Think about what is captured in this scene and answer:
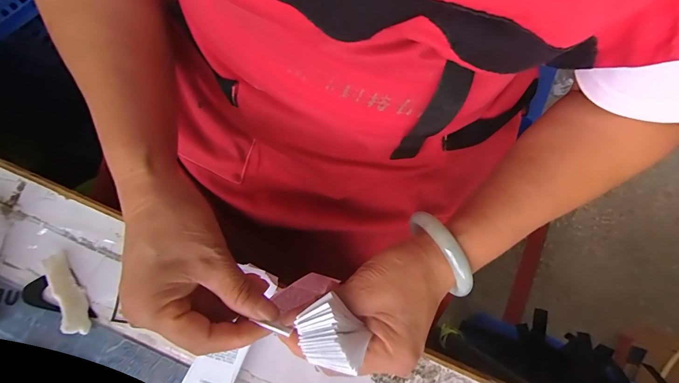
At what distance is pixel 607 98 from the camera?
0.819 ft

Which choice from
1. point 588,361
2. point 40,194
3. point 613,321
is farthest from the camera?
point 613,321

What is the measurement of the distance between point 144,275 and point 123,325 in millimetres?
151

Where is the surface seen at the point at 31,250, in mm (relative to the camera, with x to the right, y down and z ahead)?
(-287, 55, 315)

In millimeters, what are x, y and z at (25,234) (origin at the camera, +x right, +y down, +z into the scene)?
(-295, 41, 319)

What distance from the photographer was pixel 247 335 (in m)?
0.222

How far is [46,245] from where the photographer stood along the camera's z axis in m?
0.314

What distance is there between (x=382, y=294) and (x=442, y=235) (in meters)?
0.060

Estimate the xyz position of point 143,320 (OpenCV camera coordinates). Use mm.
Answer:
(-114, 75, 196)

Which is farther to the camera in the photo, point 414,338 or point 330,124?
point 330,124

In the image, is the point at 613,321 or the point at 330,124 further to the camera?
the point at 613,321

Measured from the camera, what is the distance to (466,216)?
0.252 meters

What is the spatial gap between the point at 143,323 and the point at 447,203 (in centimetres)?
28.0

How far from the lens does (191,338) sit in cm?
20.4

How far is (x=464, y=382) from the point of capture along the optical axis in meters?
0.301

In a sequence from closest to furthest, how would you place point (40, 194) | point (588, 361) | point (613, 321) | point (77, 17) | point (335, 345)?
1. point (335, 345)
2. point (77, 17)
3. point (40, 194)
4. point (588, 361)
5. point (613, 321)

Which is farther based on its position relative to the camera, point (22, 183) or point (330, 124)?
point (22, 183)

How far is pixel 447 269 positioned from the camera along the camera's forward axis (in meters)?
0.234

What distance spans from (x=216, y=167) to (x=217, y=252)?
0.177 m

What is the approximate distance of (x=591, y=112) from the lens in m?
0.263

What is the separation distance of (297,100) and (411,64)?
3.82 inches

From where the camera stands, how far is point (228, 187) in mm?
381

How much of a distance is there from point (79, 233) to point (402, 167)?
31.2 cm
